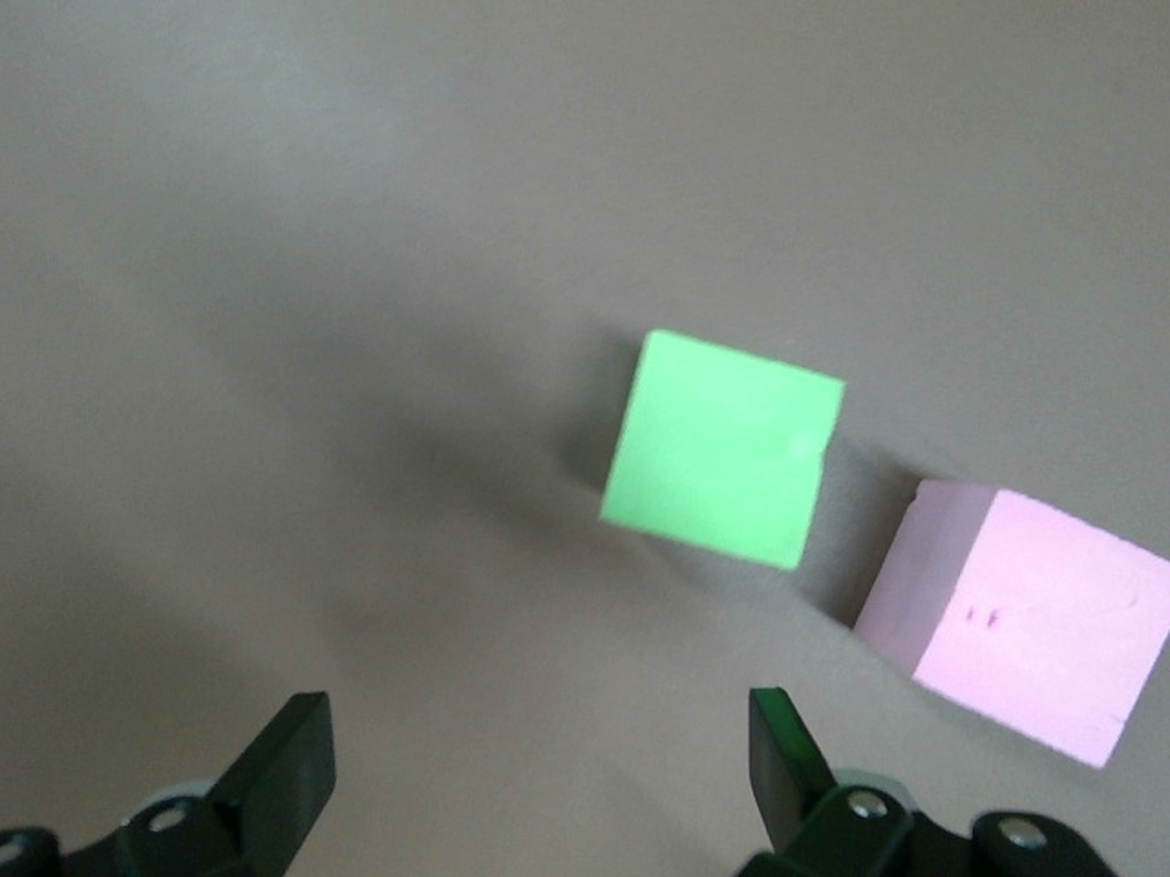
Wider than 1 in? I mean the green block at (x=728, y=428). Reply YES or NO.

YES

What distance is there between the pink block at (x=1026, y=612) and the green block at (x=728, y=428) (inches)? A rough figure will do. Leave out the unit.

4

